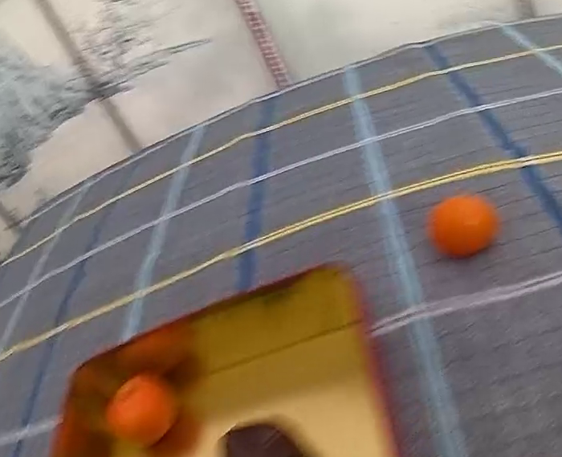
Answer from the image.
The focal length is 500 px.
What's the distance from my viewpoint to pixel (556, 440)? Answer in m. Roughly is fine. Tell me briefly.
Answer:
About 0.17 m.
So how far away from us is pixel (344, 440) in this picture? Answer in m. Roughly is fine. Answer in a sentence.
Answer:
The depth is 0.21 m.
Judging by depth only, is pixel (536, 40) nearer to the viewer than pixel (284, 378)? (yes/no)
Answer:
No.
